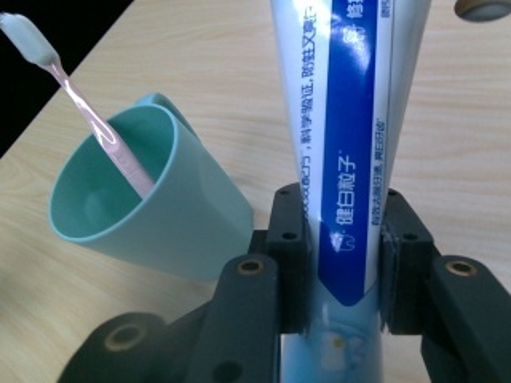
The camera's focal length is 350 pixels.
teleop here, will the cup located at [176, 232] fit between the pads at 200 millimetres open? True or false? Answer: true
please estimate depth for the cup located at [176, 232]
Measure in mm. A rough figure will do. Tell me briefly. Answer: 183 millimetres, roughly.
Before I go further, how long is the cup located at [176, 232] (mm)? A rough figure will do. Tell me briefly. Answer: Estimated 111 millimetres.
Give the depth of the tube located at [348, 40] relative to the camera. Measure in mm. A rough figure will do. Tell me briefly. Answer: Around 75 millimetres.
